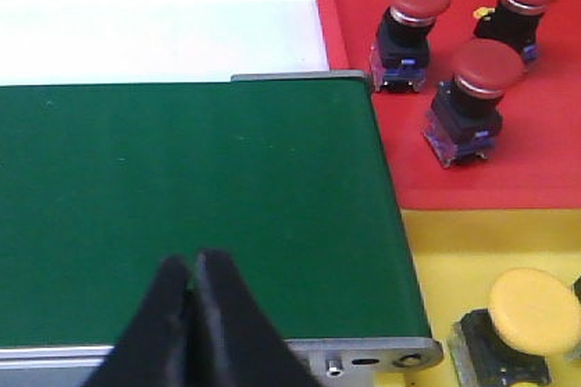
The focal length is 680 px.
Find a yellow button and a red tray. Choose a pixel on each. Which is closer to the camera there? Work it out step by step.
Yellow button: pixel (535, 313), depth ≈ 28.4 cm
Red tray: pixel (566, 153), depth ≈ 42.7 cm
Depths: 28.4 < 42.7
Closer: yellow button
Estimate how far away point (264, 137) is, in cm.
35.7
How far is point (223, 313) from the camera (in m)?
0.090
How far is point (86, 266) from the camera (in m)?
0.311
